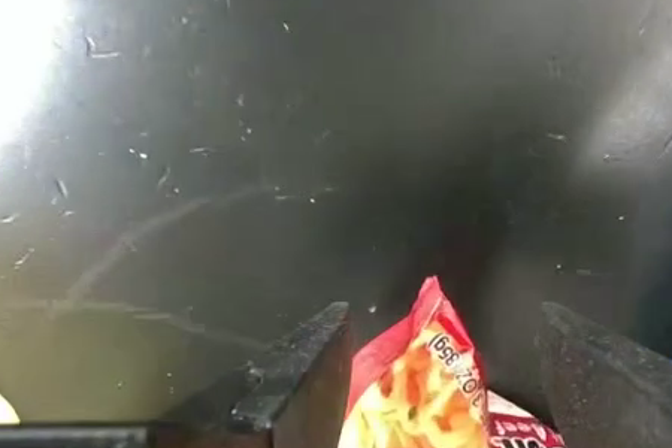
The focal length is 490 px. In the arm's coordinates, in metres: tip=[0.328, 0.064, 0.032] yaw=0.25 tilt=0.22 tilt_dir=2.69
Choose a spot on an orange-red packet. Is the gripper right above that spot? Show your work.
Orange-red packet: at (433, 412)
Spot straight below the gripper: (446, 324)
Offset right in the picture ≈ -0.002 m
Offset up in the picture ≈ -0.016 m
Picture right, in the arm's axes = (cos(yaw), sin(yaw)) = (cos(0.25), sin(0.25)) = (0.969, 0.247)
Picture up, in the arm's axes = (-sin(yaw), cos(yaw)) = (-0.247, 0.969)
Move = offset right × picture right + offset up × picture up = -0.002 × (0.969, 0.247) + (-0.016) × (-0.247, 0.969) = (0.002, -0.016) m
Goal = tip + move = (0.328, 0.064) + (0.002, -0.016) = (0.330, 0.048) m
Length of the move = √(0.002² + (-0.016)²) = 0.016 m
Lined up (within 0.02 m)? 0.016 < 0.02, so yes
